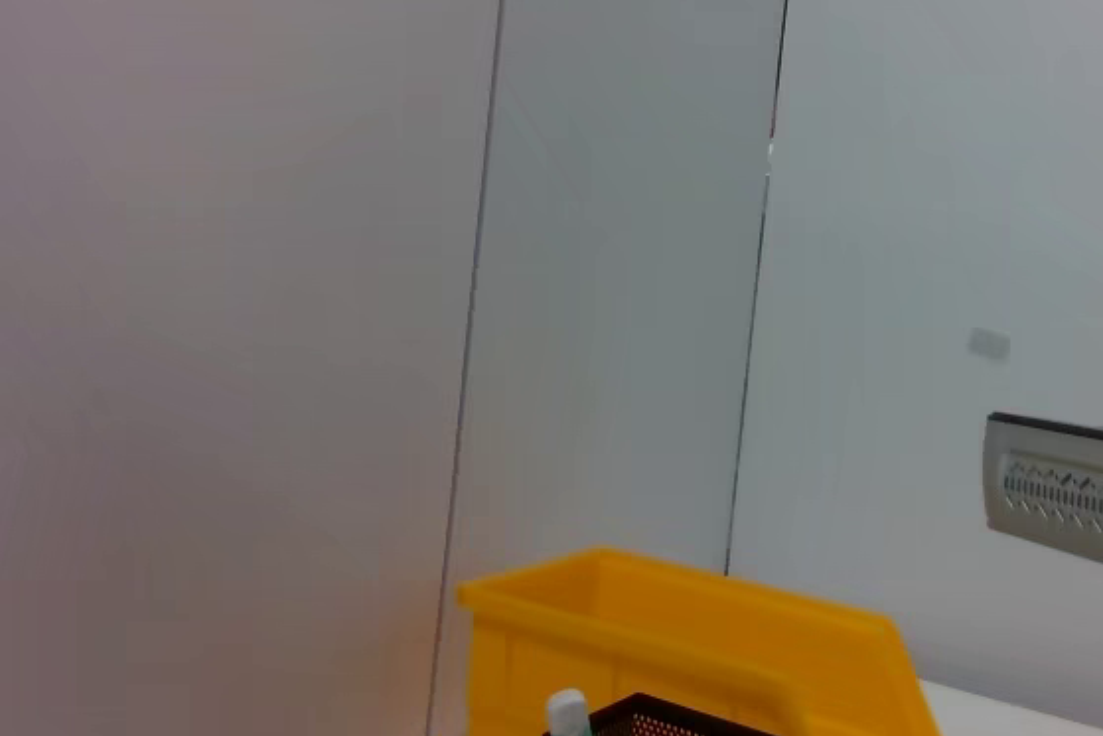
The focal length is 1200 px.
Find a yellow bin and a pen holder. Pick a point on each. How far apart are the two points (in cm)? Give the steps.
Yellow bin: pixel (817, 689), depth ≈ 64.4 cm
Pen holder: pixel (642, 731), depth ≈ 50.9 cm
Difference across the image ≈ 10.0 cm
Depth difference = 64.4 − 50.9 = 13.5 cm
Total distance = √(difference across the image² + depth difference²) = √(10.0² + 13.5²) = 16.8 cm
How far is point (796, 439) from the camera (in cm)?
104.0
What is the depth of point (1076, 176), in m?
0.945
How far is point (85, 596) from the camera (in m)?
0.492
